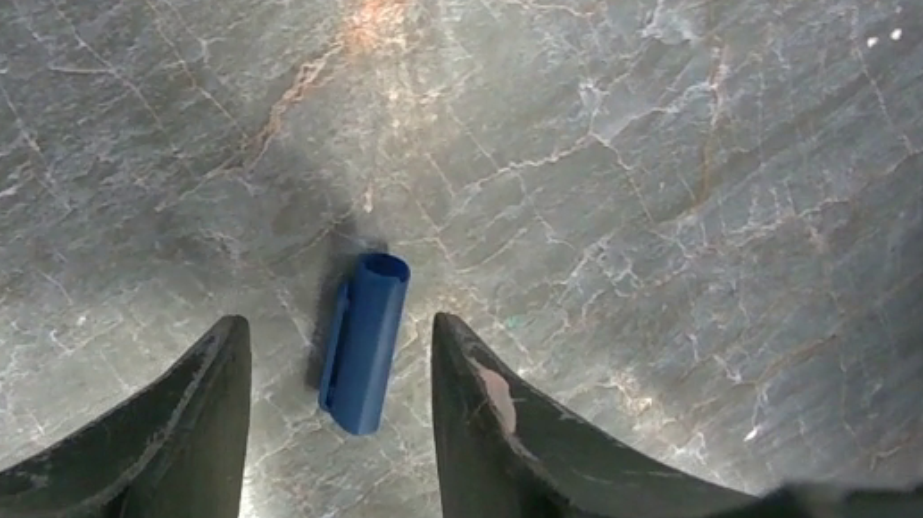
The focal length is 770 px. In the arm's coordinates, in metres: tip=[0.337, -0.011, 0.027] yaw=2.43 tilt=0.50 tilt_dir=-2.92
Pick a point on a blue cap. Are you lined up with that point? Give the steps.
Blue cap: pixel (365, 342)
Spot straight below the gripper: (316, 290)
Gap right in the image ≈ 0.008 m
Gap up in the image ≈ -0.010 m
Image right, in the arm's axes = (cos(yaw), sin(yaw)) = (cos(2.43), sin(2.43)) = (-0.757, 0.653)
Image up, in the arm's axes = (-sin(yaw), cos(yaw)) = (-0.653, -0.757)
Move = gap right × image right + gap up × image up = 0.008 × (-0.757, 0.653) + (-0.010) × (-0.653, -0.757) = (0.000, 0.013) m
Target = tip + move = (0.337, -0.011) + (0.000, 0.013) = (0.337, 0.002) m
Distance to move = √(0.000² + 0.013²) = 0.013 m
Lined up (within 0.02 m)? 0.013 < 0.02, so yes
